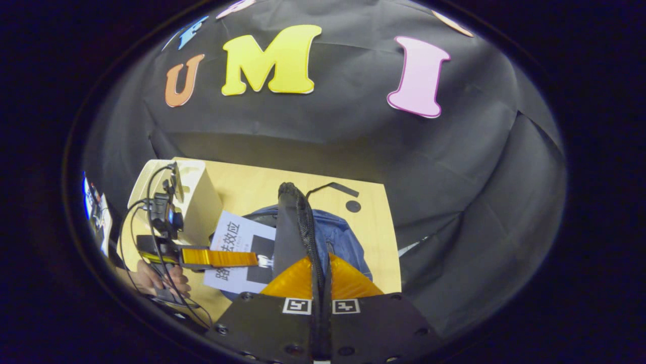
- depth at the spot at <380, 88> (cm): 32.9
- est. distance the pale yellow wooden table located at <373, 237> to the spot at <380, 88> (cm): 49.3
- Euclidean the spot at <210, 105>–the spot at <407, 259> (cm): 140.6
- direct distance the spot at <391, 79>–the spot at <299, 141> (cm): 36.8
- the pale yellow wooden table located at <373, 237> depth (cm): 48.3
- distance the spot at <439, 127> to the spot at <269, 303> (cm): 58.4
